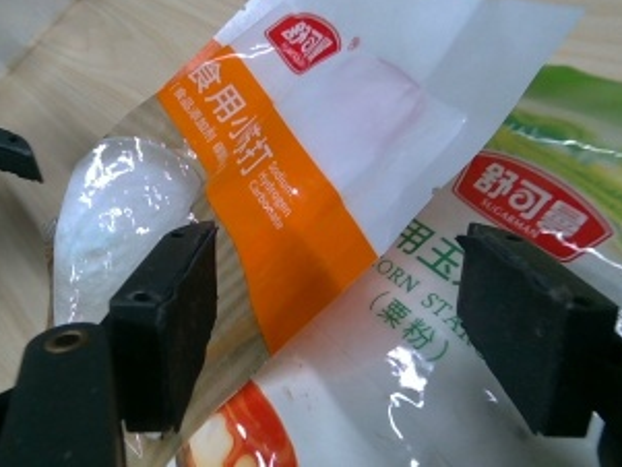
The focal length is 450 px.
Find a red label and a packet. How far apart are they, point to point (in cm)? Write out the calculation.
Red label: pixel (519, 197), depth ≈ 12.2 cm
Packet: pixel (333, 176), depth ≈ 13.6 cm
Difference in the image plane ≈ 5.0 cm
Depth difference = 13.6 − 12.2 = 1.4 cm
Straight-line distance = √(difference in the image plane² + depth difference²) = √(5.0² + 1.4²) = 5.2 cm
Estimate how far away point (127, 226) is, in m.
0.17
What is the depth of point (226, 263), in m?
0.14
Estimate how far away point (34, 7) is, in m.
0.32
